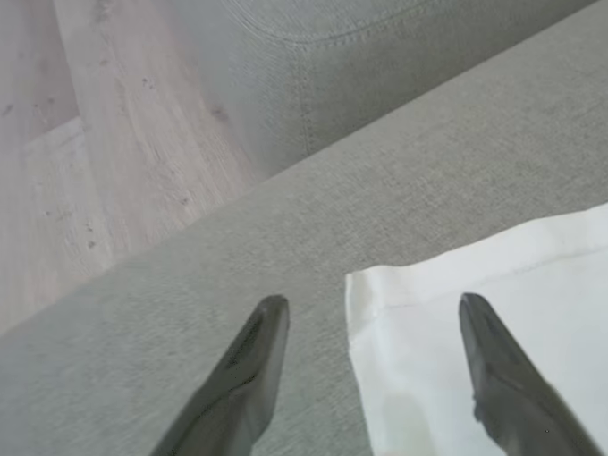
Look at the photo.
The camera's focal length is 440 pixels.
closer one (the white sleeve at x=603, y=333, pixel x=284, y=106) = The white sleeve at x=603, y=333
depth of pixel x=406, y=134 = 8.3 inches
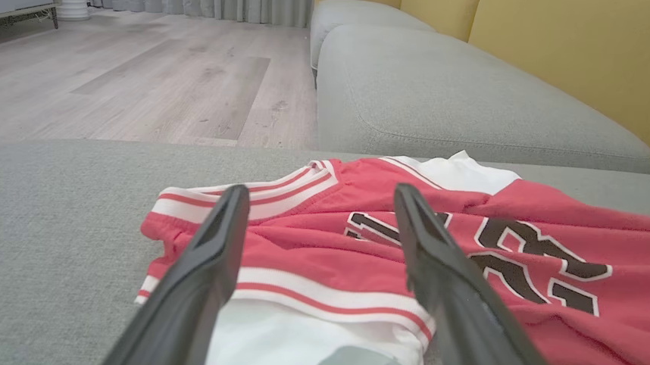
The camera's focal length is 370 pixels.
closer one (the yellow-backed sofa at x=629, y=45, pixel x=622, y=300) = Pixel x=622, y=300
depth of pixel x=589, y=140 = 23.9 inches
